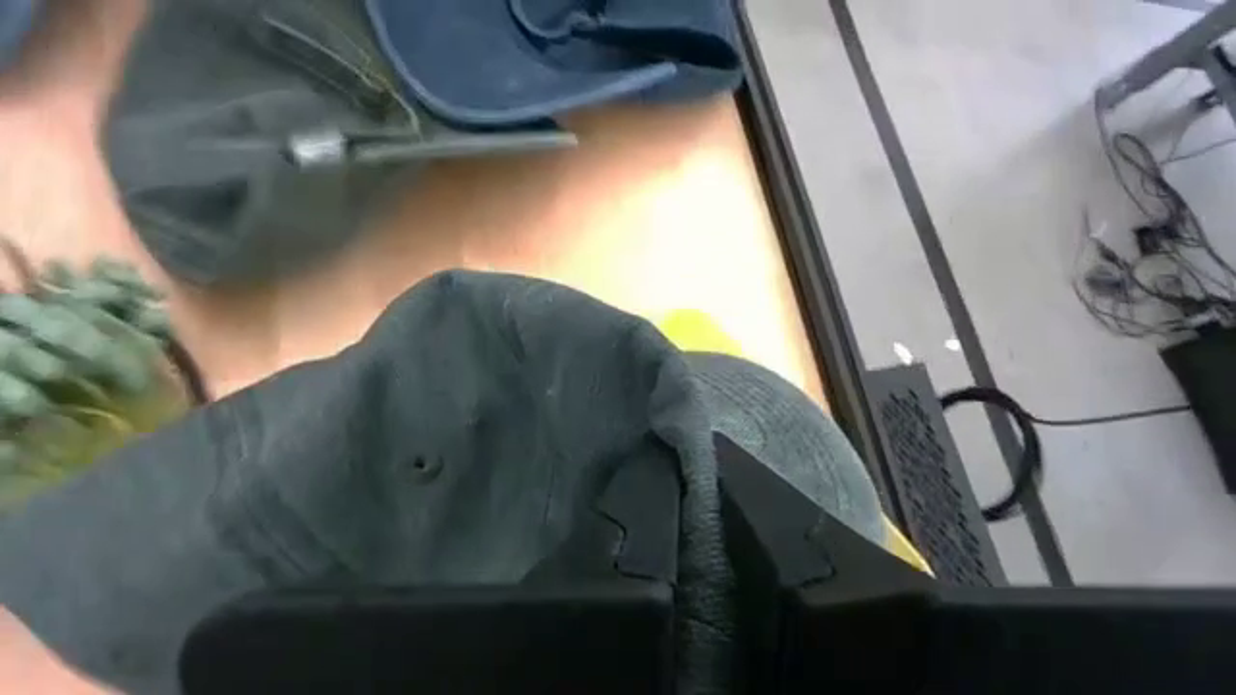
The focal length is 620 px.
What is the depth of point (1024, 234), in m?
1.808
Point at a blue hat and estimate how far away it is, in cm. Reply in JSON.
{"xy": [505, 60], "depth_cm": 37.8}
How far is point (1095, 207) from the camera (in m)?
1.964
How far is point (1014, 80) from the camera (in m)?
2.110
